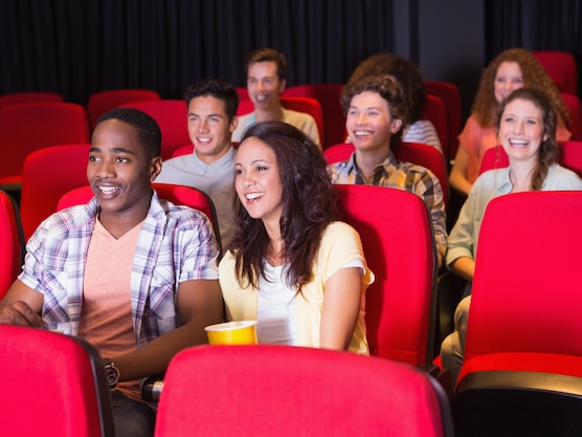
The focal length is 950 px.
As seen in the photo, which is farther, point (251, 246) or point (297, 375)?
point (251, 246)

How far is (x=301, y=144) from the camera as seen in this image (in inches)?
94.5

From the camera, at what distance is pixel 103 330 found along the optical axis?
2.45 metres

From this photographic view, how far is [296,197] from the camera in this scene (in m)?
2.38

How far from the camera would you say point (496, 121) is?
3.64m

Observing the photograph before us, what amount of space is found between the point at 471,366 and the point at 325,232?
1.56 feet

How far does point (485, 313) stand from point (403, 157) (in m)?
1.24

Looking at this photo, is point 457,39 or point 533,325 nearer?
point 533,325

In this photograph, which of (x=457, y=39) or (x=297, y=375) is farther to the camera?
(x=457, y=39)

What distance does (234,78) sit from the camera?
6889 millimetres

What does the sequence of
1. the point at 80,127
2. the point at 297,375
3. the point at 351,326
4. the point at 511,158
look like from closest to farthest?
the point at 297,375 < the point at 351,326 < the point at 511,158 < the point at 80,127

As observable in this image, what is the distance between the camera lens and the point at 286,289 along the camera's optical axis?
234 cm

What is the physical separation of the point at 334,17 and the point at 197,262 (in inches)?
191

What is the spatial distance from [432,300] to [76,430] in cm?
125

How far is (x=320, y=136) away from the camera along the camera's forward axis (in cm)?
485

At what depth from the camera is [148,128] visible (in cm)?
251

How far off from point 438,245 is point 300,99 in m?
2.31

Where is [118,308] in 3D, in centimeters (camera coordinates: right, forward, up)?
(-44, 243, -23)

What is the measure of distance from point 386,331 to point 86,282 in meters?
0.79

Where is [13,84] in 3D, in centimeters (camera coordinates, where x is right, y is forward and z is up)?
(-192, 653, 92)

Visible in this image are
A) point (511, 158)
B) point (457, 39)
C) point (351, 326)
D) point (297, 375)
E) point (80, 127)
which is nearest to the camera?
point (297, 375)

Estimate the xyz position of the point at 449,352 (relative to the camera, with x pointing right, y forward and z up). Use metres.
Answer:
(0.46, 2.74, -0.39)

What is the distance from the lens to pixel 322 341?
7.19 feet
